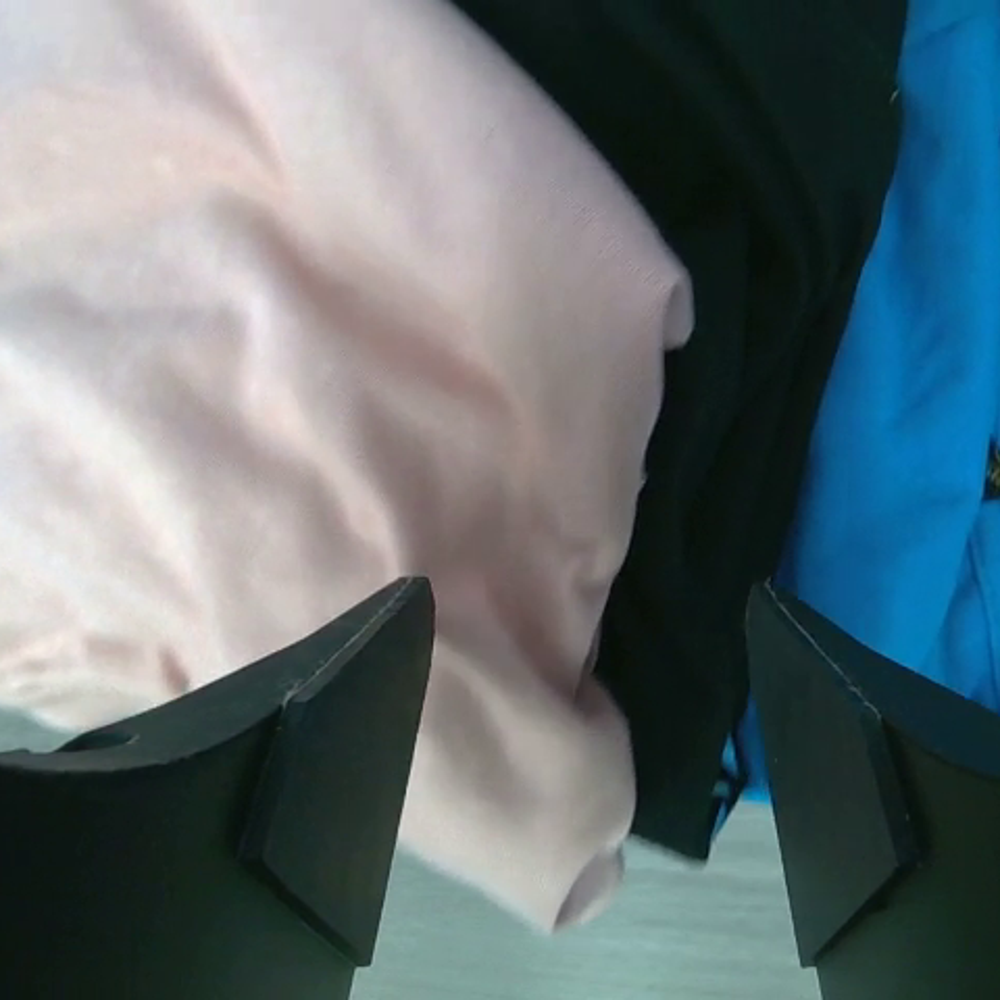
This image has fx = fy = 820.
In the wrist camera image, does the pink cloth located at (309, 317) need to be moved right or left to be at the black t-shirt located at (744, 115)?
right
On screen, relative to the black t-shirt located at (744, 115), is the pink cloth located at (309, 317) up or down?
down
